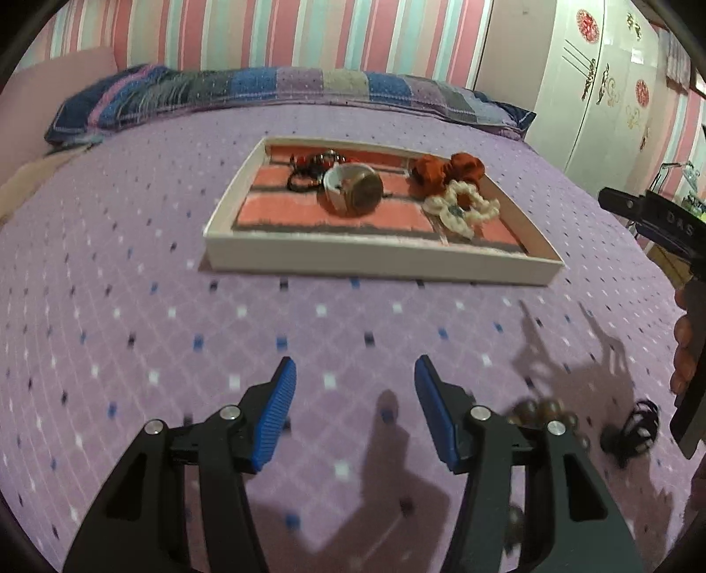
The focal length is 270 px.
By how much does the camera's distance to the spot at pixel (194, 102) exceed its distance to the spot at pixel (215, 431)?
58.9 cm

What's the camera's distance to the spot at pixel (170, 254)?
19.4 cm

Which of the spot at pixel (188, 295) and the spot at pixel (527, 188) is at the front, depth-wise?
the spot at pixel (188, 295)

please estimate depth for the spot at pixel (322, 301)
18.4 cm

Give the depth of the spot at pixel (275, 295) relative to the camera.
18.0 cm

